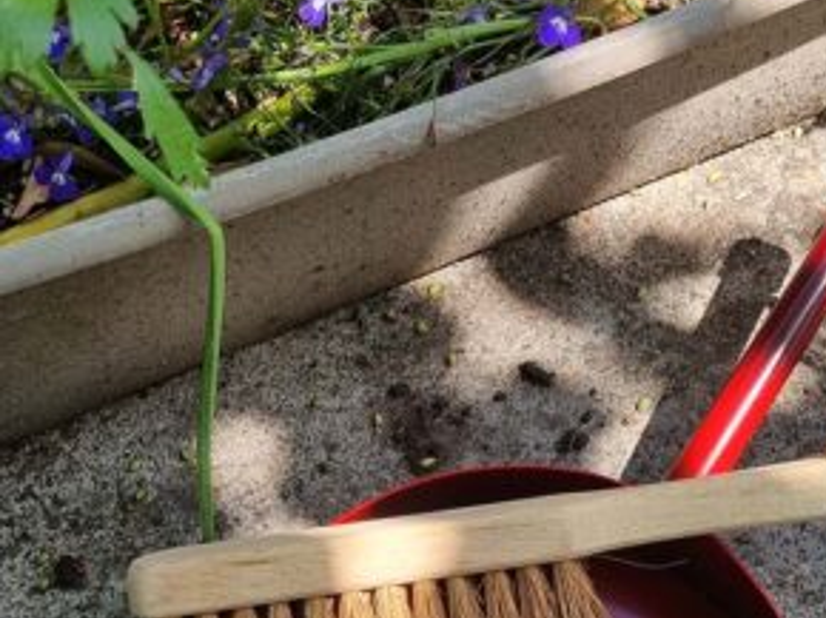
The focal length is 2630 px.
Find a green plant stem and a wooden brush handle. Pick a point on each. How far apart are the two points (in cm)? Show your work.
Green plant stem: at (217, 271), depth: about 88.2 cm
Wooden brush handle: at (522, 531), depth: about 88.0 cm
Offset in the image plane: about 13.4 cm
Depth offset = 88.2 - 88.0 = 0.2 cm
Straight-line distance = sqrt(offset in the image plane^2 + depth offset^2) = sqrt(13.4^2 + 0.2^2) = 13.4 cm
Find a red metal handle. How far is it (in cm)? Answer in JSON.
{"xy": [796, 317], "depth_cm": 94.3}
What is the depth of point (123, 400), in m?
1.010
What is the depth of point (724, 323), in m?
1.046
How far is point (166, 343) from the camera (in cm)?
98.5
